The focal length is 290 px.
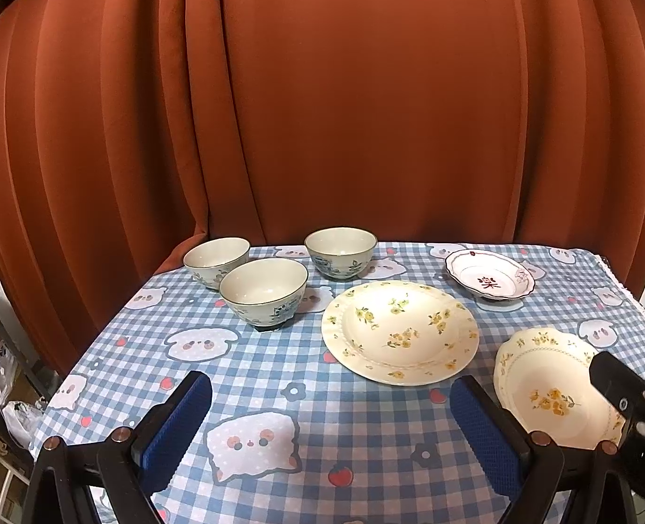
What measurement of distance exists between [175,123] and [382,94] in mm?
408

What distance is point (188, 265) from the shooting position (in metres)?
0.465

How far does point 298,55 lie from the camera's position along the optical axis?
0.451 m

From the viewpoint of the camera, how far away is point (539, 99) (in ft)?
1.443

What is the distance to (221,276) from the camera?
1.508ft

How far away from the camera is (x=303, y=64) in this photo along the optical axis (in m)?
0.461

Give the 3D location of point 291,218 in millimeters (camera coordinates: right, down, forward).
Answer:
(-68, -98, 635)

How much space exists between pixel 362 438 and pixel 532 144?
686 millimetres

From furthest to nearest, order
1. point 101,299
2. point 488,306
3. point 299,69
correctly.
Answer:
1. point 101,299
2. point 299,69
3. point 488,306

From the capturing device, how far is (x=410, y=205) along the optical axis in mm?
598

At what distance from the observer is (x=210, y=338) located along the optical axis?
15.51 inches

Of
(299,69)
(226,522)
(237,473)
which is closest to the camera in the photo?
(226,522)

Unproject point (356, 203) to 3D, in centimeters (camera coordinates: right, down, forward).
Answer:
(7.3, -12.5, 60.6)

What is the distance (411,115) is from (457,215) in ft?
0.802

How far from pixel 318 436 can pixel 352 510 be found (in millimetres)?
88

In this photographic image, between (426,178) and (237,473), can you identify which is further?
(426,178)

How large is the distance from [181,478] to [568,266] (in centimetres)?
84.6

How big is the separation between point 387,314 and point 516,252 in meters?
0.415

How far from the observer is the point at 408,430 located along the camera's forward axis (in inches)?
9.80

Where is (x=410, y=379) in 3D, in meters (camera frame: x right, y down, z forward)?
(0.091, 0.120, 0.270)

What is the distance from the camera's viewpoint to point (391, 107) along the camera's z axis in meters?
0.492

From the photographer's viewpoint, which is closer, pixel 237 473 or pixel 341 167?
pixel 237 473

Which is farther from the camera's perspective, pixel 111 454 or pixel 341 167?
pixel 341 167
